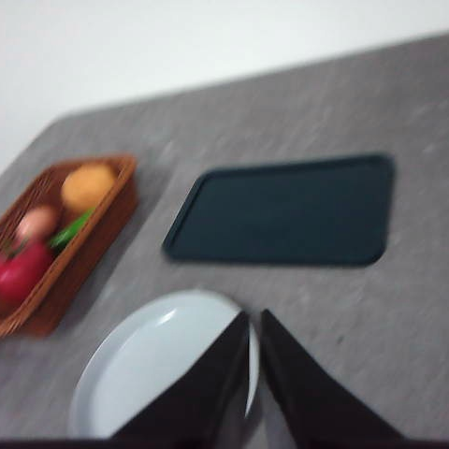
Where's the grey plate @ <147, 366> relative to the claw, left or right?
Left
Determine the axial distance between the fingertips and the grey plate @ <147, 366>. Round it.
23 centimeters
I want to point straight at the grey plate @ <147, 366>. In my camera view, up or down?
Down
